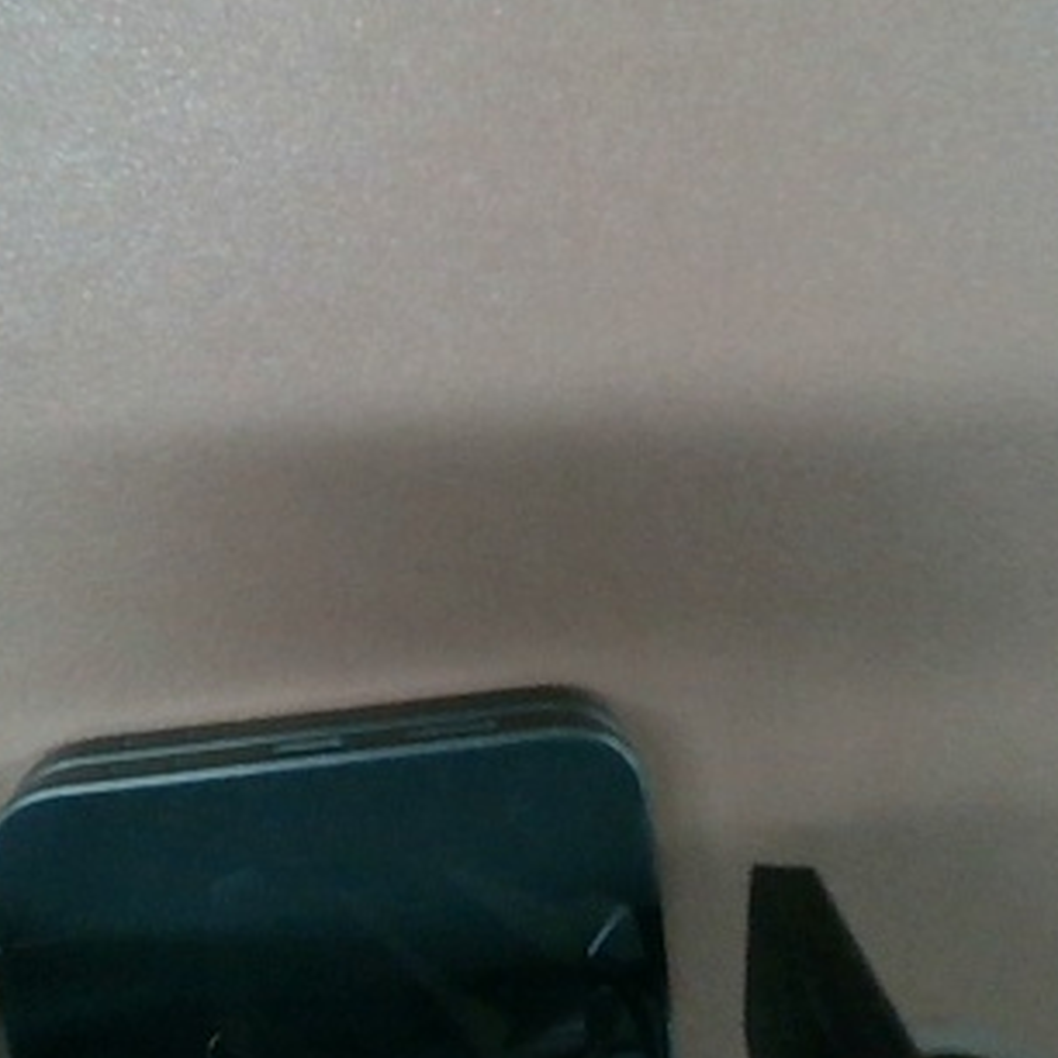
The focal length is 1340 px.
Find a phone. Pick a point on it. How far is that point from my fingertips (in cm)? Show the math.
Where the fingertips would meet: at (366, 897), depth ≈ 16.4 cm
Phone: at (333, 966), depth ≈ 14.5 cm
Forward = object depth - fingertip depth = 14.5 - 16.4 = -1.9 cm
Right of the fingertips ≈ -0.2 cm
Down from the fingertips ≈ 0.1 cm
Straight-line distance = sqrt(forward^2 + right^2 + down^2) = sqrt((-1.9)^2 + (-0.2)^2 + 0.1^2) = 1.9 cm
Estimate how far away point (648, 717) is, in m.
0.160
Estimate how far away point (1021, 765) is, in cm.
16.2
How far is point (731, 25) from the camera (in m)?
0.154
